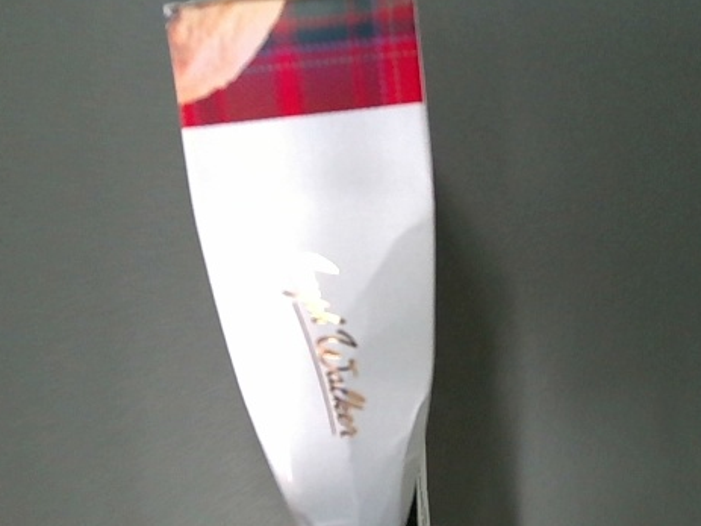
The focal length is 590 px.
Operator: Now determine: the box at (318, 299) or the surface at (85, 347), which is farther from the camera?
Robot: the surface at (85, 347)
Operator: Can you tell how far the surface at (103, 499) is from the camera?
Robot: 20.6cm
Operator: Give the 3D distance separating the box at (318, 299) and the surface at (103, 499).
Robot: 15.4cm
Operator: Check whether the distance from the camera to the surface at (161, 487) is below 30cm. True or false?
Robot: true
Operator: What's the as-the-crow-flies distance from the surface at (462, 505) to the surface at (448, 264)?
Robot: 8.3cm
